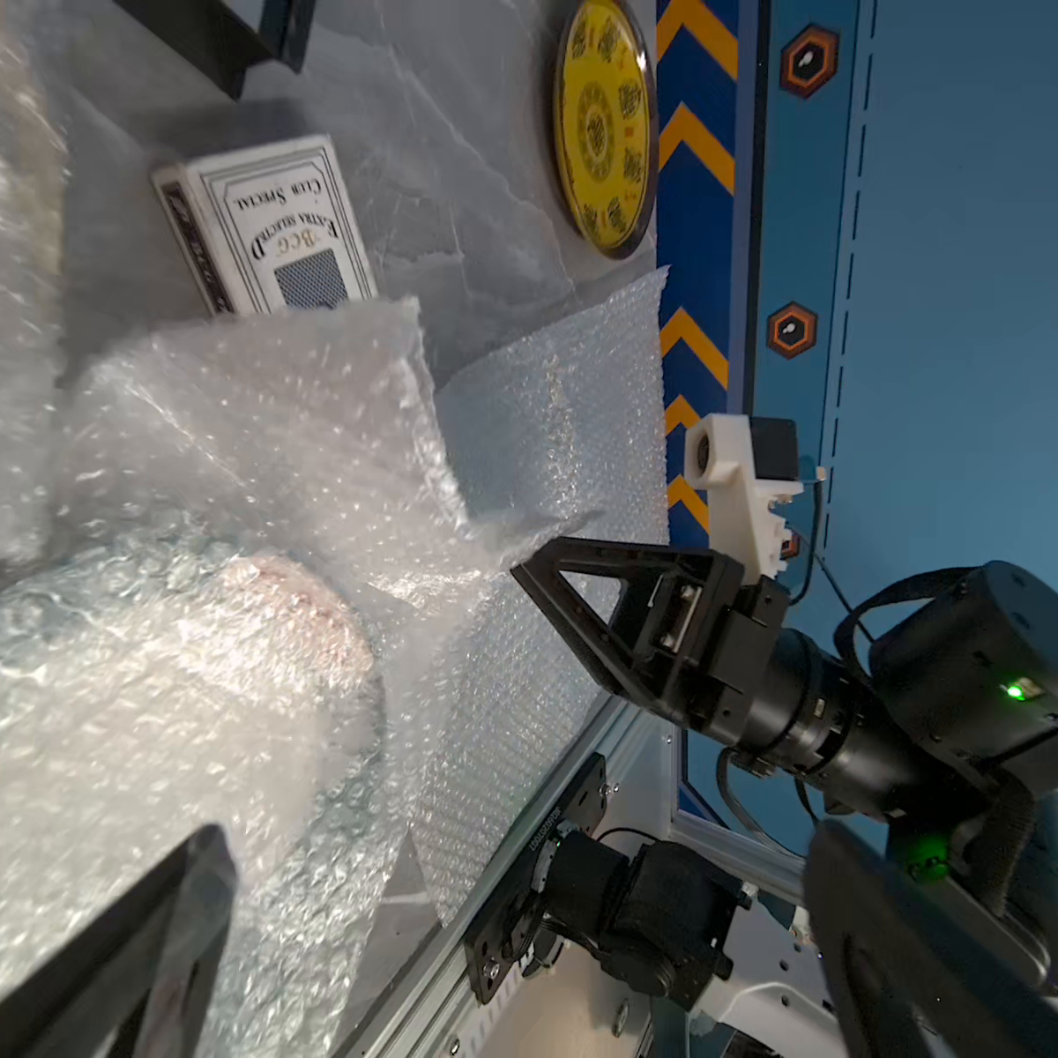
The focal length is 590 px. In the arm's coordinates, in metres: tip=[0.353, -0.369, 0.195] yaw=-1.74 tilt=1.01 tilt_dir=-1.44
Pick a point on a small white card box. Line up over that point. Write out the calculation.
Small white card box: at (271, 229)
Spot straight below the gripper: (67, 621)
Error right in the image ≈ 0.071 m
Error up in the image ≈ 0.120 m
Image right, in the arm's axes = (cos(yaw), sin(yaw)) = (cos(-1.74), sin(-1.74)) = (-0.168, -0.986)
Image up, in the arm's axes = (-sin(yaw), cos(yaw)) = (0.986, -0.168)
Move = error right · image right + error up · image up = 0.071 · (-0.168, -0.986) + 0.120 · (0.986, -0.168) = (0.106, -0.090) m
Target = tip + move = (0.353, -0.369) + (0.106, -0.090) = (0.459, -0.459) m
Length of the move = √(0.106² + (-0.090)²) = 0.139 m
Lined up before moving (within 0.02 m)? 0.139 ≥ 0.02, so no
